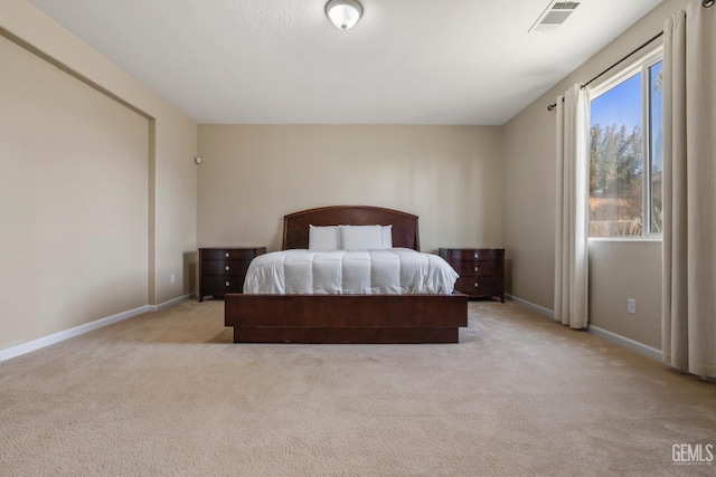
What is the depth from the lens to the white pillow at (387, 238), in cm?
445.1
